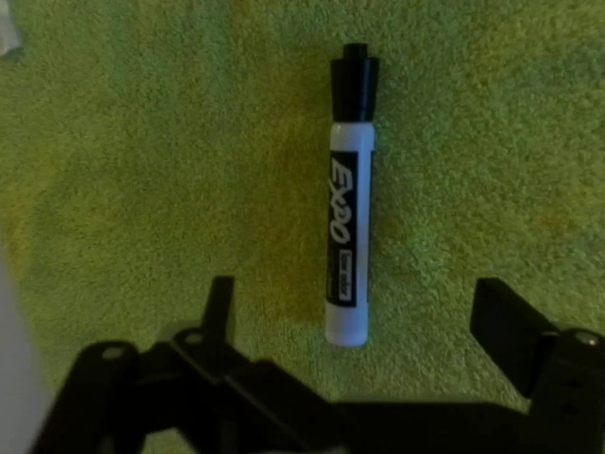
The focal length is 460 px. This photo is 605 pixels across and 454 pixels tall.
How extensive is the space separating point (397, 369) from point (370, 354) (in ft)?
0.047

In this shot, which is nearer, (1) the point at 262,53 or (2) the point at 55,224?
(1) the point at 262,53

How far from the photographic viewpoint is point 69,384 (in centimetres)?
9.4

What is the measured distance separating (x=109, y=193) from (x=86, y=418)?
0.565ft

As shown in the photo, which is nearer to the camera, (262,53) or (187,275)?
(262,53)

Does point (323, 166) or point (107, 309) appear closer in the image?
point (323, 166)

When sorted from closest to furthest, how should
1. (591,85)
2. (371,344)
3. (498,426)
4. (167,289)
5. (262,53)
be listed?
(498,426) < (591,85) < (262,53) < (371,344) < (167,289)

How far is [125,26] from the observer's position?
8.16 inches

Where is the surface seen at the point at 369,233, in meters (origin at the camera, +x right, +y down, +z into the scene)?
(0.028, 0.003, 0.199)

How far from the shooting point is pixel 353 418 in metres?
0.083

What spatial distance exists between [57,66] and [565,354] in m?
0.240

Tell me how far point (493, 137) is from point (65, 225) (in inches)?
8.61

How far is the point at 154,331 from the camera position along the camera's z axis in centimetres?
25.6

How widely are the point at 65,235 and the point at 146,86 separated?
0.332ft

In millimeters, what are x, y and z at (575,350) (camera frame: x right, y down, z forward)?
(65, 30, 115)

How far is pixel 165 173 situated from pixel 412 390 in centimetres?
15.8

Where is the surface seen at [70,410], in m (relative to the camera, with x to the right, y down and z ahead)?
(-0.045, 0.035, 0.086)

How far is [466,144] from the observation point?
0.185 meters

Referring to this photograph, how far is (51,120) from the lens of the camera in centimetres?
23.3

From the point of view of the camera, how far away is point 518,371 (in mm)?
137

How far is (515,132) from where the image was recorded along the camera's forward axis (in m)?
0.179

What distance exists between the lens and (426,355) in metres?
0.215

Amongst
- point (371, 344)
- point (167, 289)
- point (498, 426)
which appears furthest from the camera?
point (167, 289)
